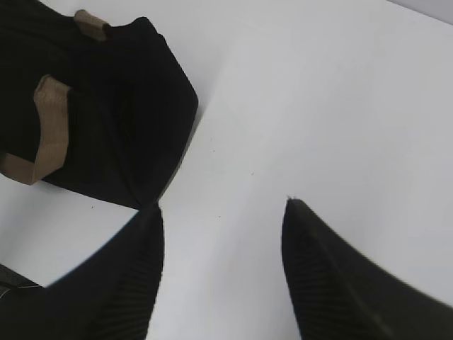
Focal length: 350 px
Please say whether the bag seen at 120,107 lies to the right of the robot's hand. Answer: no
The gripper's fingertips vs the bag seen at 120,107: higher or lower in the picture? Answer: In the picture, the gripper's fingertips appear lower than the bag seen at 120,107.
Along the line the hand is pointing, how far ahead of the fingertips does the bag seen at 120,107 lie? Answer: That'd be 7.4 inches.
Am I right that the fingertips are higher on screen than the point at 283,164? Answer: No.
